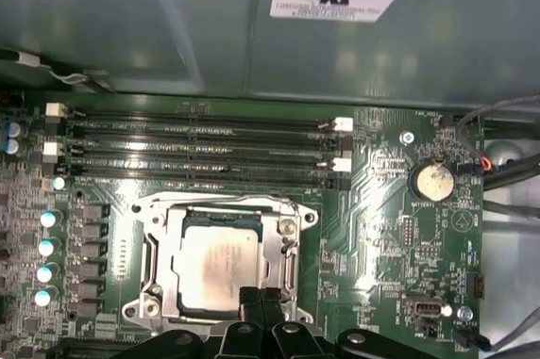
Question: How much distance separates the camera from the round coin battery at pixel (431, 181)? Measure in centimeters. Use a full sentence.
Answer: Seen from the camera, the round coin battery at pixel (431, 181) lies at a depth of 19.9 centimeters.

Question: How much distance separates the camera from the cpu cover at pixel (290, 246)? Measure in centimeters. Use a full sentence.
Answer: Seen from the camera, the cpu cover at pixel (290, 246) lies at a depth of 19.7 centimeters.

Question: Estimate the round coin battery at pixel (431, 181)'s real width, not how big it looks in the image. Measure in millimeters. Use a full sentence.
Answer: Width-wise, the round coin battery at pixel (431, 181) comes in at 23 millimeters.

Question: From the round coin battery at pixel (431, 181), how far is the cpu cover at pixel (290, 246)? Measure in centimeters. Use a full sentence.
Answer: The straight-line distance between the round coin battery at pixel (431, 181) and the cpu cover at pixel (290, 246) is 8.4 centimeters.

